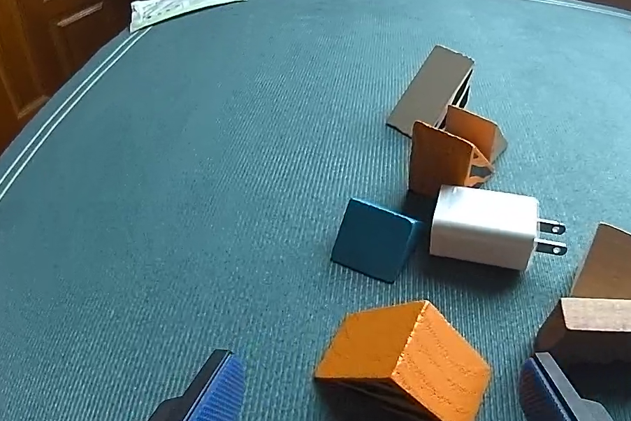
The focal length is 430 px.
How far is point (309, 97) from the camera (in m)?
0.272
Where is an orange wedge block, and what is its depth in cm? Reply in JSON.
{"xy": [403, 368], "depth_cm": 11.9}
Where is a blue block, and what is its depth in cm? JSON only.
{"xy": [375, 238], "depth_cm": 17.3}
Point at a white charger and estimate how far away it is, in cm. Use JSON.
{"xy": [483, 228], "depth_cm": 16.5}
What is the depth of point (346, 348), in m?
0.140
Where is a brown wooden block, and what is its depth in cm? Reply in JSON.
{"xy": [616, 326], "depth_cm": 12.7}
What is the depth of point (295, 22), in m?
0.372
